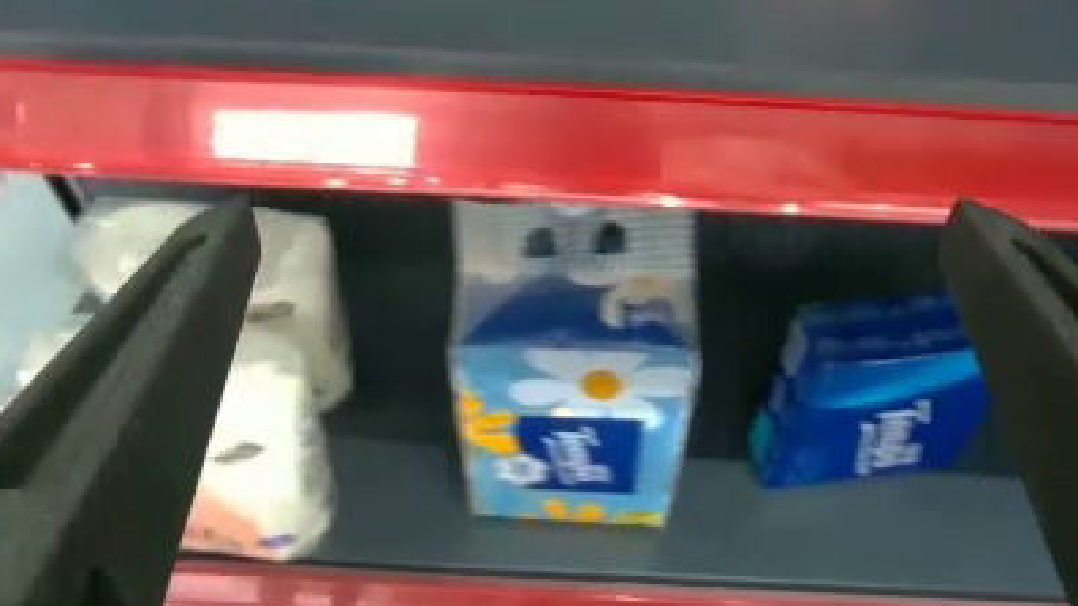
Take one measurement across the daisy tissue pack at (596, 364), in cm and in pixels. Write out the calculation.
Physical size ~ 13.4 cm
Endpoints: (451, 362), (696, 366)
Size in the image = sqrt((696 - 451)**2 + (366 - 362)**2) = 245 px
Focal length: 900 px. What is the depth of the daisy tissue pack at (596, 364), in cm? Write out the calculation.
Depth = focal length * physical size / size in the image = 900 * 13.4 / 245 = 49.2 cm
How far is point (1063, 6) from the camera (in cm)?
32.4
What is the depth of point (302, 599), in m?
0.620
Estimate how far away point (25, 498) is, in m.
0.078
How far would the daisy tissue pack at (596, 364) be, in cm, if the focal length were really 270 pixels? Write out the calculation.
Depth = focal length * physical size / size in the image = 270 * 13.4 / 245 = 14.8 cm
